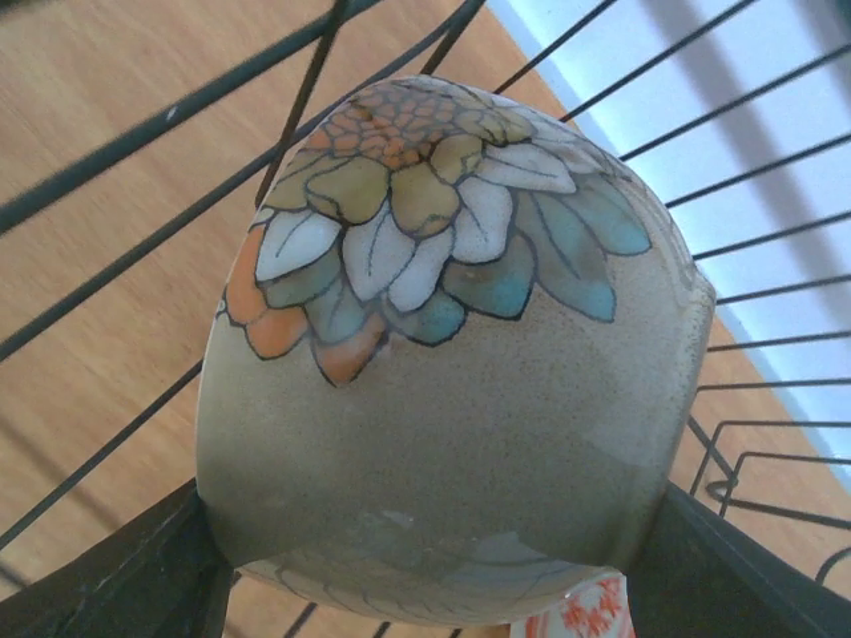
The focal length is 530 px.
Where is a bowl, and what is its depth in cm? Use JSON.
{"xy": [439, 386], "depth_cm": 6.3}
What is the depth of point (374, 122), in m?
0.081
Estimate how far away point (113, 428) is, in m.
0.163
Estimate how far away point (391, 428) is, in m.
0.063
